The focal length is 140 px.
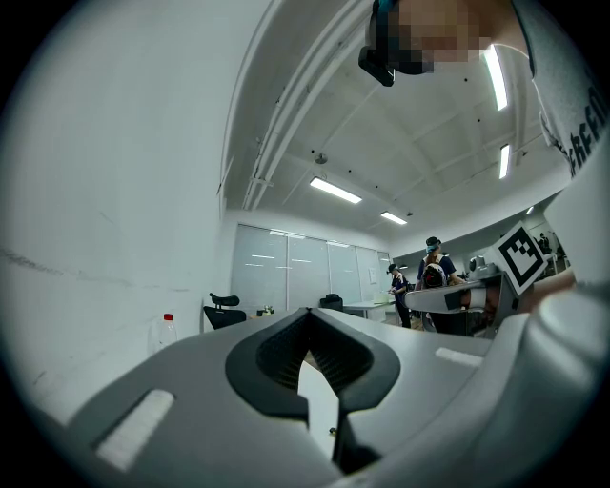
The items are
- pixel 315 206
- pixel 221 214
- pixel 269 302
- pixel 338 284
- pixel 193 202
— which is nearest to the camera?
pixel 193 202

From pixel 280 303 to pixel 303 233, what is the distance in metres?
1.543

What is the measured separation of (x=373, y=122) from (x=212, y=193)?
8.950 feet

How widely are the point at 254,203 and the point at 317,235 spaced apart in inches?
63.71

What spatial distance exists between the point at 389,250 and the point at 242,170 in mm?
5353

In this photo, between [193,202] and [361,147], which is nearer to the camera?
[193,202]

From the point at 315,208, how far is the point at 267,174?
1.912m

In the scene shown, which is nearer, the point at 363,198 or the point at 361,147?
the point at 361,147

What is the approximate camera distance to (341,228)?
391.8 centimetres

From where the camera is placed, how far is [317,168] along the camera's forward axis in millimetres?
2733

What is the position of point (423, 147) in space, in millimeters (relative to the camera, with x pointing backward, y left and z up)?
(-2235, -2523, 2054)

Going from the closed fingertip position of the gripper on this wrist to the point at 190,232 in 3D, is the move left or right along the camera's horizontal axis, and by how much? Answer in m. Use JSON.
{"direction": "left", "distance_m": 0.675}

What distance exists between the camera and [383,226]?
5170 mm

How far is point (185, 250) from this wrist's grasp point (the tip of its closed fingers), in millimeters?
860

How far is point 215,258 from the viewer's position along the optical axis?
2.086 metres

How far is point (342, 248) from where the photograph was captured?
3.687 meters

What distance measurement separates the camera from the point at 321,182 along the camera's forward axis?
2.233m

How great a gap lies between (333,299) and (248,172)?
123.54 inches

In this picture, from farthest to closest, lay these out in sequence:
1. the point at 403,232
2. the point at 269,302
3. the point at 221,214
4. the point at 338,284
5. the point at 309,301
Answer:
1. the point at 403,232
2. the point at 338,284
3. the point at 309,301
4. the point at 269,302
5. the point at 221,214

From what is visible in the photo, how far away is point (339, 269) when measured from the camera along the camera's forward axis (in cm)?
342.0

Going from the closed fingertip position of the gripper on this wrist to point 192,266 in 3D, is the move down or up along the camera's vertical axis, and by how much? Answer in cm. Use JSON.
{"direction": "down", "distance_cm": 10.8}

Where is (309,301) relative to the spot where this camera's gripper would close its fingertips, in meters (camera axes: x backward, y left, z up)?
(-2.648, -0.054, -1.134)

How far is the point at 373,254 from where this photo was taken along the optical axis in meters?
4.335

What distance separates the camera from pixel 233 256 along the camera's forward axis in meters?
2.319

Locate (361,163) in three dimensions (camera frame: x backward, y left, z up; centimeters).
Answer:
(-280.1, -121.2, 173.3)

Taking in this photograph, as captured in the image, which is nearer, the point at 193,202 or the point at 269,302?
the point at 193,202

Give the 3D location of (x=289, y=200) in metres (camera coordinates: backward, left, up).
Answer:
(-3.256, 0.394, 0.978)
